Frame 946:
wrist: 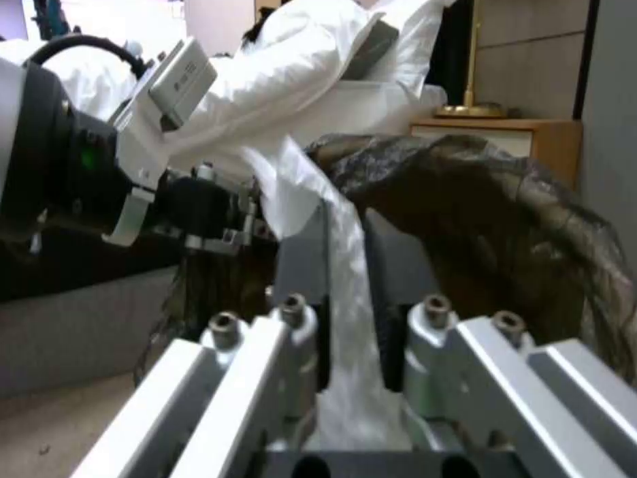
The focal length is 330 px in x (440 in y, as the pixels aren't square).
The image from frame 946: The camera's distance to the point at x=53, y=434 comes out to 59.7cm.
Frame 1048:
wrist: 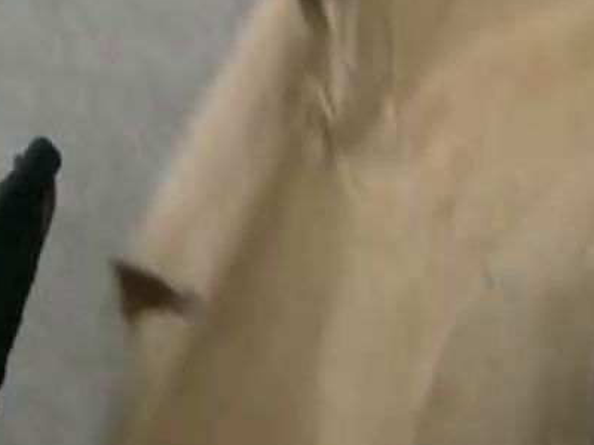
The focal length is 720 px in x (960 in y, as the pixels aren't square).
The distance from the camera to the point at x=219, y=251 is 13.2cm.
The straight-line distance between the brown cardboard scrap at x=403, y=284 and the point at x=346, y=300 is 1.2cm.
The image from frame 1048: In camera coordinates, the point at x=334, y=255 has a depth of 14.8cm.
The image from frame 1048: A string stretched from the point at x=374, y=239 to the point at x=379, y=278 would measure 0.6cm.
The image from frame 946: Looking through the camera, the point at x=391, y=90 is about 101.8cm away.
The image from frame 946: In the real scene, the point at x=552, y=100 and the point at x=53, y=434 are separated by 135.2cm, point to point.
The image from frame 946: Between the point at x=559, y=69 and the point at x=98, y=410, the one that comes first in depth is the point at x=98, y=410.
